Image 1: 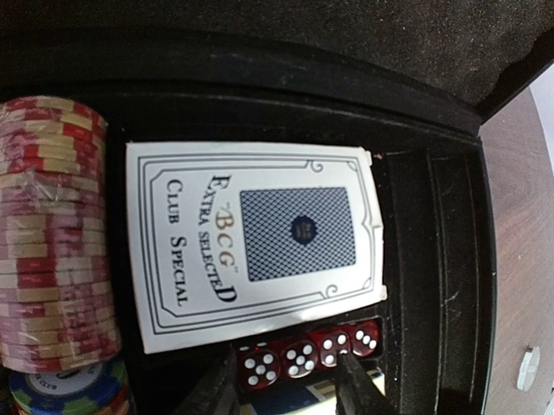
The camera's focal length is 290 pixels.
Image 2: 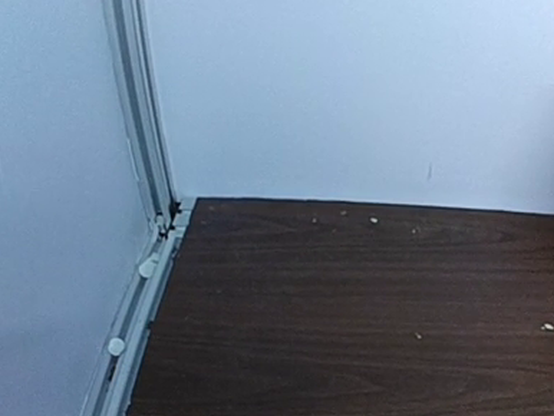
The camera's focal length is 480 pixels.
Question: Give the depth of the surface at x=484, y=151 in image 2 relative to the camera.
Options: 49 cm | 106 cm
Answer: 49 cm

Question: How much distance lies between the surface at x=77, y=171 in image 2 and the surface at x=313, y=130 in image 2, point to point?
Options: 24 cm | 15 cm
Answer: 24 cm

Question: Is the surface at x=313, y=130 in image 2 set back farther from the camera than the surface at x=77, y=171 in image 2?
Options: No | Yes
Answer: Yes

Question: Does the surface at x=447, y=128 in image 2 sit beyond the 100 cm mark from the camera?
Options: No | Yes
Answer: No

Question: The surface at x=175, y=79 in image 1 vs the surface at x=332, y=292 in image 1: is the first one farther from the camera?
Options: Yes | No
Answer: No

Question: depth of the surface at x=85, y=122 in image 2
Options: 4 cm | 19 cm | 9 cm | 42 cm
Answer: 42 cm

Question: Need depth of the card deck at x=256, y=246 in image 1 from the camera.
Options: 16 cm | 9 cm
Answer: 9 cm

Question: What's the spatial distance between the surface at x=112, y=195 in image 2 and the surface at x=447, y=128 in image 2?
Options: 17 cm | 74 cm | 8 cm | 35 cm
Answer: 35 cm

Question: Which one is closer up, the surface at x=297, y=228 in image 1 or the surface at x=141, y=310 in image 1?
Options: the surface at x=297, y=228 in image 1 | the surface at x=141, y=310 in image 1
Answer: the surface at x=141, y=310 in image 1

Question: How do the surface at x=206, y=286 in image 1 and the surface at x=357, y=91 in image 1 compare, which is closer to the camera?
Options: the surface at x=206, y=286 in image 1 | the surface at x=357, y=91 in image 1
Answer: the surface at x=206, y=286 in image 1

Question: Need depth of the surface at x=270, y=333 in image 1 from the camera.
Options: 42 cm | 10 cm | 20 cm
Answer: 10 cm

